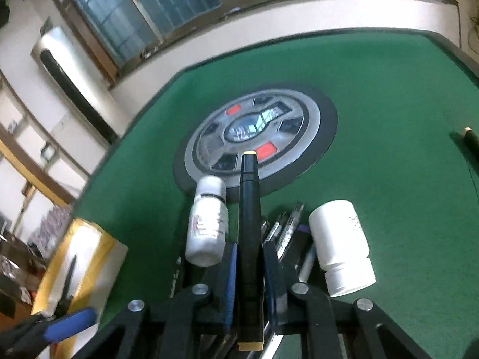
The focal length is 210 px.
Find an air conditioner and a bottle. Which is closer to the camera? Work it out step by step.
Air conditioner: pixel (96, 108), depth ≈ 129.3 cm
Bottle: pixel (208, 222), depth ≈ 16.0 cm
Comparison: 16.0 < 129.3
Answer: bottle
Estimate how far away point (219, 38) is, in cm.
104.2
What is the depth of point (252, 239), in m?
0.120
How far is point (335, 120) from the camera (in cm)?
21.6
